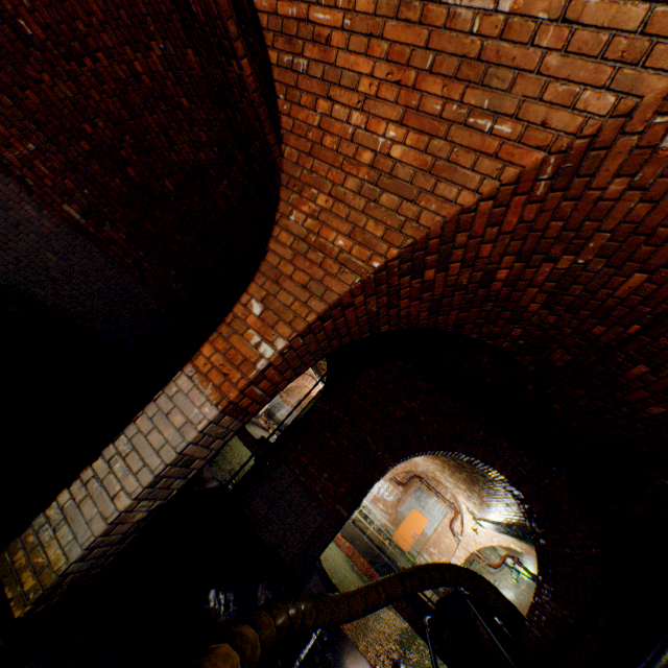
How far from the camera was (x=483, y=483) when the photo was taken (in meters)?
11.2

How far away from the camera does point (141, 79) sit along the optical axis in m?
4.34

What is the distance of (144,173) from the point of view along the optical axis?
5441 millimetres

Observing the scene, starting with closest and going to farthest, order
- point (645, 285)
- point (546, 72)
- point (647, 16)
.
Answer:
1. point (647, 16)
2. point (546, 72)
3. point (645, 285)

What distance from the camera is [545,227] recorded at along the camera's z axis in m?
2.09

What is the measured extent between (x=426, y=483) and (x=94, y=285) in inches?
746

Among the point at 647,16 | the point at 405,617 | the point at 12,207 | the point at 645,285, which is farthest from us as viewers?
the point at 405,617

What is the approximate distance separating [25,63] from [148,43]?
58.1 inches

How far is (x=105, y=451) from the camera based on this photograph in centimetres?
227

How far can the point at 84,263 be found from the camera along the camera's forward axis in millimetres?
5793

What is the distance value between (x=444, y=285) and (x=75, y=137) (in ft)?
18.0

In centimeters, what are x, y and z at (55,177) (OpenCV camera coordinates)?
(-404, -227, 486)

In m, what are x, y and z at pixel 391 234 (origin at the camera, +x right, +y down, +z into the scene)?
(0.38, -0.65, 2.17)

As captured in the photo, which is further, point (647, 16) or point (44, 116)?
point (44, 116)

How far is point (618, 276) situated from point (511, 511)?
35.3 ft

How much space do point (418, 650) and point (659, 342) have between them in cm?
1851

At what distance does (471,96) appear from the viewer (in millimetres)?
1793

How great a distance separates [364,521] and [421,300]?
17.5 metres

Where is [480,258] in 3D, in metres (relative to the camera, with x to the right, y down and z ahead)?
(1.04, -0.54, 2.38)

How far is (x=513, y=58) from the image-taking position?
1.63 metres

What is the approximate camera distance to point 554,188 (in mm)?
1838

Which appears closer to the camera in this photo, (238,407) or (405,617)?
(238,407)

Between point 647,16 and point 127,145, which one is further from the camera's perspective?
point 127,145
